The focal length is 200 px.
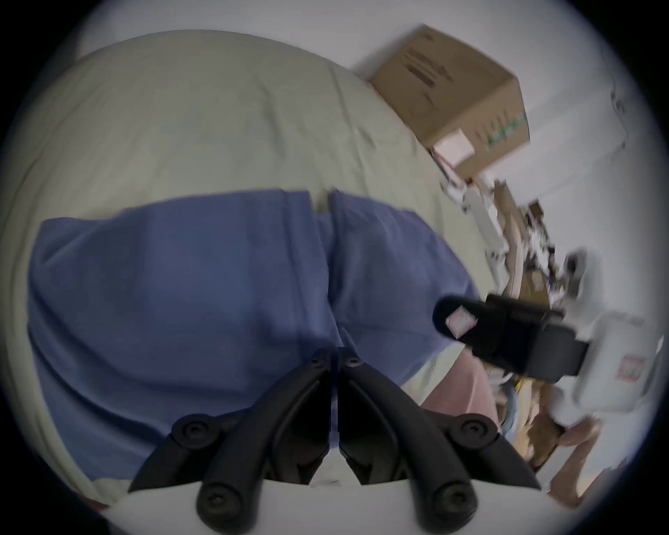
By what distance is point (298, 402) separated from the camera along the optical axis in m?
0.062

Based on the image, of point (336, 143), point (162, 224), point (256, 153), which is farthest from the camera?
point (336, 143)

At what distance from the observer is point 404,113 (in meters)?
0.615

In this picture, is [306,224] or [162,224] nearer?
[162,224]

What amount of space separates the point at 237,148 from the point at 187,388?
0.644 feet

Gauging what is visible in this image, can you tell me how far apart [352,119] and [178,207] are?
353 mm

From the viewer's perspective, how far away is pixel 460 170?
0.775 metres

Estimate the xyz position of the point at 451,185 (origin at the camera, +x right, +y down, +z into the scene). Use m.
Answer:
(0.334, -0.238, 0.476)

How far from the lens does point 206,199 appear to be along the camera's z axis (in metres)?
0.117

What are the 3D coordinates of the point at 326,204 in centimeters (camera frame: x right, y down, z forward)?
(-0.8, -6.3, 18.8)

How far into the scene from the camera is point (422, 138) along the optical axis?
58.4 cm

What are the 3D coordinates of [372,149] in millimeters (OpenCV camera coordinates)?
(64, -205, 298)

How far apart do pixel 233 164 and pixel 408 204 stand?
0.816 feet

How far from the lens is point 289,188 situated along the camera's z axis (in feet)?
0.556

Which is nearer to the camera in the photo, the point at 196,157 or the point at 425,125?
the point at 196,157

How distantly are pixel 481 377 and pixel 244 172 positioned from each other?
0.396m

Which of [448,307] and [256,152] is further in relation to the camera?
[256,152]

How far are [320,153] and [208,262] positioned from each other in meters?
0.183

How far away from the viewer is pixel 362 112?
1.214ft

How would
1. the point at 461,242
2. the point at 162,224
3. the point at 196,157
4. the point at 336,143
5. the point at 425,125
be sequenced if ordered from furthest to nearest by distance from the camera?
the point at 425,125 → the point at 461,242 → the point at 336,143 → the point at 196,157 → the point at 162,224

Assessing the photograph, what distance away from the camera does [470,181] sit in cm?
88.4

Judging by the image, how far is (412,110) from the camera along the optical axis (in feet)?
1.923

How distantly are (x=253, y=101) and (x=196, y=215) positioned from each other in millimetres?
204
